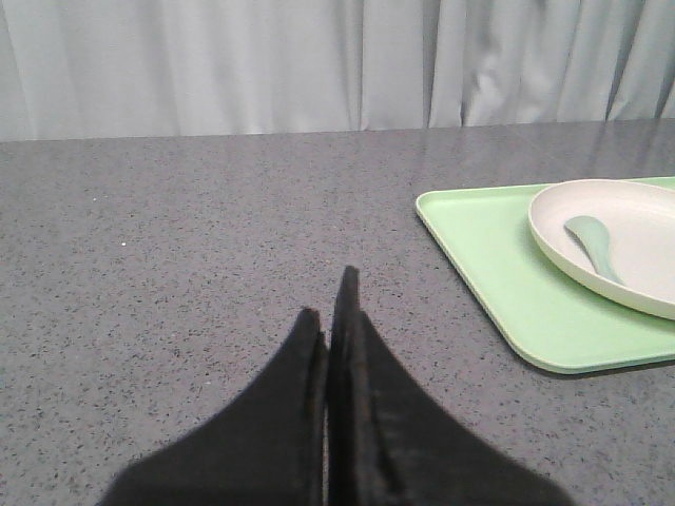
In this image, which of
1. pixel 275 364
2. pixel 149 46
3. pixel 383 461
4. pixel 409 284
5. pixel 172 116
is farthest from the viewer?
pixel 172 116

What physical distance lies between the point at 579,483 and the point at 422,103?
1.909 feet

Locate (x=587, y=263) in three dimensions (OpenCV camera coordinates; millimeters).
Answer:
(222, 30, 464)

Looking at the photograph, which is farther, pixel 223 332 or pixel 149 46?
pixel 149 46

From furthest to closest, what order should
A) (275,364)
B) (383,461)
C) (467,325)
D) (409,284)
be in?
(409,284), (467,325), (275,364), (383,461)

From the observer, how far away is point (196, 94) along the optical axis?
0.70 metres

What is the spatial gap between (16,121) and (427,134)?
0.55 metres

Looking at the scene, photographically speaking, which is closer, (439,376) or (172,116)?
(439,376)

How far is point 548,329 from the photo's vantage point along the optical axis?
39.2cm

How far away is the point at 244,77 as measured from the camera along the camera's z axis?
699 mm

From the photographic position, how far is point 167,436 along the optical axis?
302mm

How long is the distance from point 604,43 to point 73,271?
781 millimetres

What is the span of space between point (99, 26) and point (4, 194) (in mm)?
232

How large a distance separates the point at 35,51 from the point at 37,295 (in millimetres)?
371

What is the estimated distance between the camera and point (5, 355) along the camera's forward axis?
35.3 centimetres

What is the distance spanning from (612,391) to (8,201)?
1.876 ft

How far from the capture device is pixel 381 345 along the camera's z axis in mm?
100

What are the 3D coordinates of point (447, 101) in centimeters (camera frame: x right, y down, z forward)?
(16.4, -19.1, 77.6)

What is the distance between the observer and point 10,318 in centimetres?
38.4

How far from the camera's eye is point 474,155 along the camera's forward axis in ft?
2.29

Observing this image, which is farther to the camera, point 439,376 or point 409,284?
point 409,284

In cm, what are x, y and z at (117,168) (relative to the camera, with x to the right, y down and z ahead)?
(-26.4, -7.3, 62.2)

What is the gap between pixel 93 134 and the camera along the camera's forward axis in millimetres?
696
